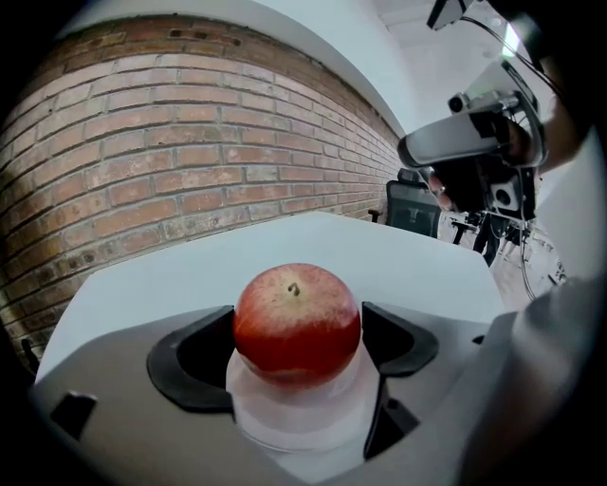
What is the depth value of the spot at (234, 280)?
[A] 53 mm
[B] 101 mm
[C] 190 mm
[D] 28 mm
C
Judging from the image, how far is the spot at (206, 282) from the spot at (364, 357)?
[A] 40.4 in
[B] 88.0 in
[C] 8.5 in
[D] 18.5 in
C
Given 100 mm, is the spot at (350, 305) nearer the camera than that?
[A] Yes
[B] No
A
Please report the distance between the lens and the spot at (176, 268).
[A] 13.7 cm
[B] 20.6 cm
B
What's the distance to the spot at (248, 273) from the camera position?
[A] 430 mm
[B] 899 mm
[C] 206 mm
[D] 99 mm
C
